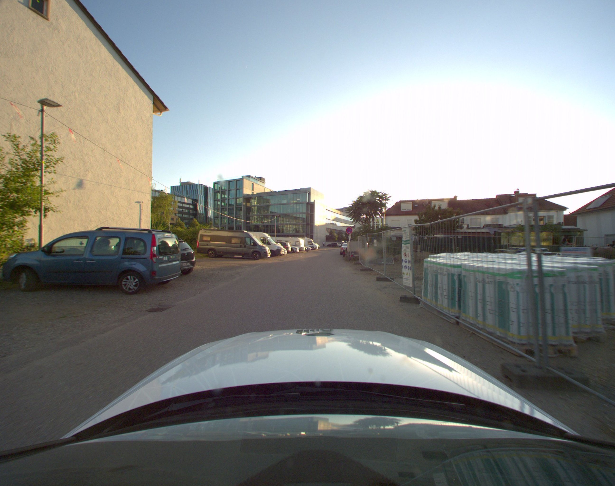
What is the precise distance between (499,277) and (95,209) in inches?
618

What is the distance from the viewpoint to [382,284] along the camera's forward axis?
8361 millimetres

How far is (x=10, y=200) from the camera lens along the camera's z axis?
8.02 meters

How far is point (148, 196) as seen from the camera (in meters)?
13.8

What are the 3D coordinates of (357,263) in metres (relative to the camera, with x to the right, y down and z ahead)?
(3.20, 1.50, 16.26)

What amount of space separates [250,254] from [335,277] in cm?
1207

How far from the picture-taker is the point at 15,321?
4.20 meters

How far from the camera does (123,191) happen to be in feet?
41.1

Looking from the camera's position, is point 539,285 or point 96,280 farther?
point 96,280

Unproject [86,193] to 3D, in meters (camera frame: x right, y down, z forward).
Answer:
(-10.74, -2.28, 10.97)

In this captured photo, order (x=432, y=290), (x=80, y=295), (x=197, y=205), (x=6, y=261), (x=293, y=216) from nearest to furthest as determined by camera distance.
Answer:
1. (x=432, y=290)
2. (x=80, y=295)
3. (x=6, y=261)
4. (x=197, y=205)
5. (x=293, y=216)

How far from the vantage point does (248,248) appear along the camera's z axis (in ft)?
66.1

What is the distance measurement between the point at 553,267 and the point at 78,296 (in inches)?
404

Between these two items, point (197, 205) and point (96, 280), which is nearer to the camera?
point (96, 280)

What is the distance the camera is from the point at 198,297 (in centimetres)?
646

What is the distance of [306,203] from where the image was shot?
7637cm

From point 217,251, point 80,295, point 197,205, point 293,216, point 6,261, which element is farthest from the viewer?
point 293,216

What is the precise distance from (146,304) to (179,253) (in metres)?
2.59

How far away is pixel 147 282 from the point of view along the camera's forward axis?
6.61m

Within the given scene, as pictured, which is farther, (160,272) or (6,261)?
(6,261)

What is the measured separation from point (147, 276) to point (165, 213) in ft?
92.7

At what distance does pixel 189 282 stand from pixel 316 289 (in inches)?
189

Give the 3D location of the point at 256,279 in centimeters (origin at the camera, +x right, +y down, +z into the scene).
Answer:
(-231, 155, 963)
